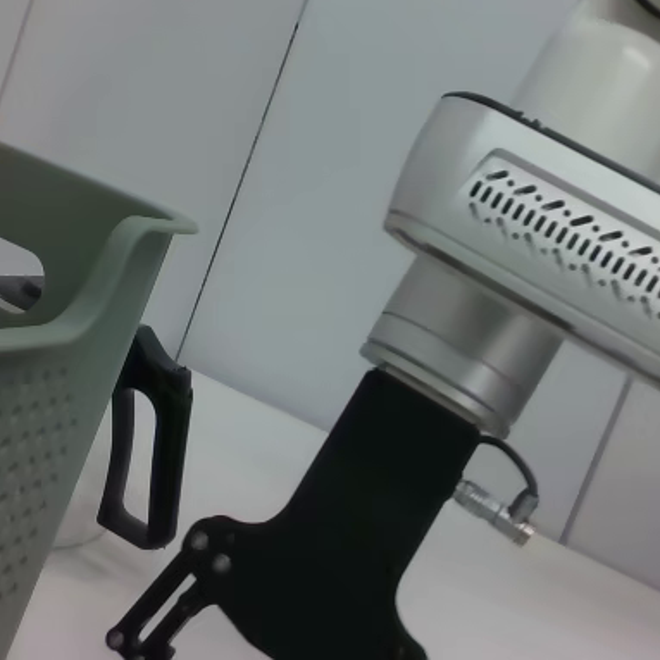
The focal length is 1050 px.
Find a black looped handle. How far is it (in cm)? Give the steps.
Pixel: (149, 374)
Edges: (134, 546), (159, 344)
Span in the image = sqrt((159 - 134)^2 + (546 - 344)^2) = 204 px
True span ≈ 10.2 cm
Distance from the camera = focal length * true span / span in the image = 1050 * 10.2 / 204 = 52.5 cm
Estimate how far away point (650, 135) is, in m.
0.37
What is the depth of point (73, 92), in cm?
72.4
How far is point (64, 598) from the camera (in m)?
0.49
